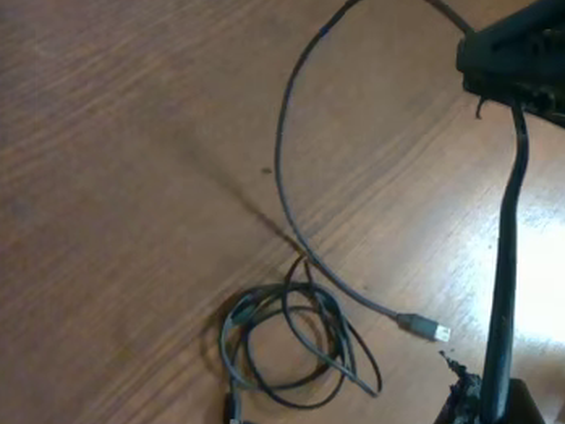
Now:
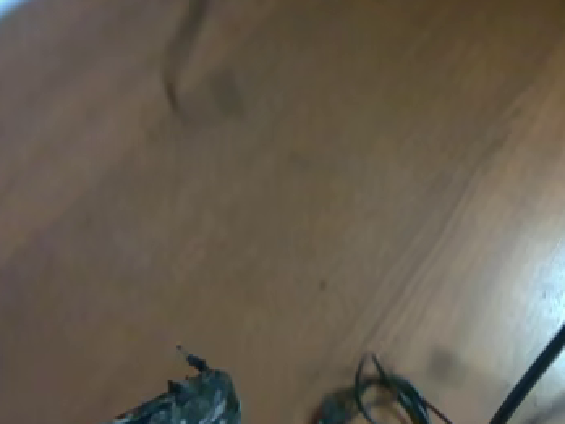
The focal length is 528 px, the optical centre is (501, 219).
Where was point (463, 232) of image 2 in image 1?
[429, 159]
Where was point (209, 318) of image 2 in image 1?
[130, 169]
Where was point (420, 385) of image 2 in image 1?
[343, 303]
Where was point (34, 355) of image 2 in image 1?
out of view
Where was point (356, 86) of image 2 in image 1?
out of view
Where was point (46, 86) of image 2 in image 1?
out of view
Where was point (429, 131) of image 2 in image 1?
[422, 44]
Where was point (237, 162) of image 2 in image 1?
[203, 6]
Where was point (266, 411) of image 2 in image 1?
[172, 287]
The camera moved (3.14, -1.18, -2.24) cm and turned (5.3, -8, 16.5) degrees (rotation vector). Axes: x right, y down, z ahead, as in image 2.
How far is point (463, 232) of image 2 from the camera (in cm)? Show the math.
Same point in image 1: (429, 159)
Lens distortion: small
With the camera's turn undone = (429, 159) rotated by (-5.3, 8, -16.5) degrees = (495, 220)
Disparity in x = 495 - 463 = 32 px
Pixels from centre = 495 - 501 = -6 px
Depth = (focal length × move right - pixels from centre × move ahead) / disparity = (528 × 3.14 - (-6) × (-2.24)) / 32 = (1657.92 - 13.44) / 32 = 1644.48 / 32 = 51.4 cm
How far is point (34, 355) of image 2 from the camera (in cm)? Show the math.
Same point in image 1: out of view, so can't triangulate
Depth ≈ 35.8 cm
